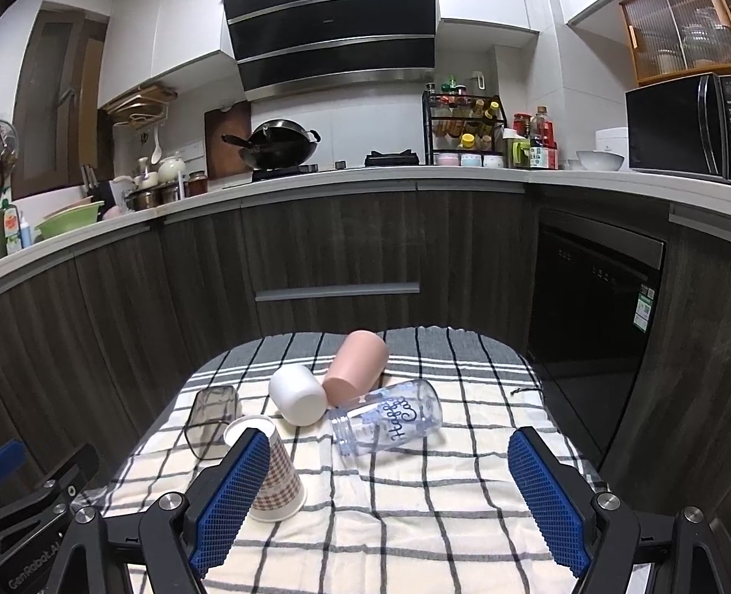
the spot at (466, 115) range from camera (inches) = 50
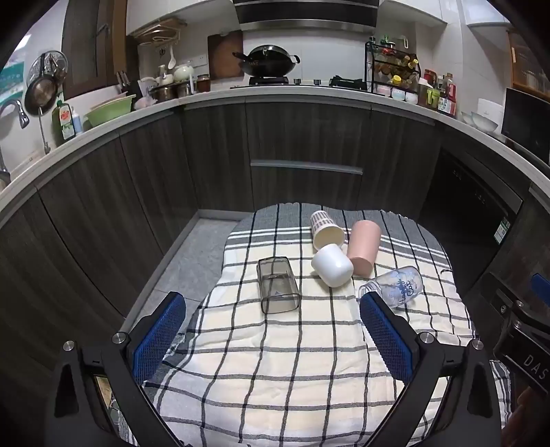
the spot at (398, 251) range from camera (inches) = 18
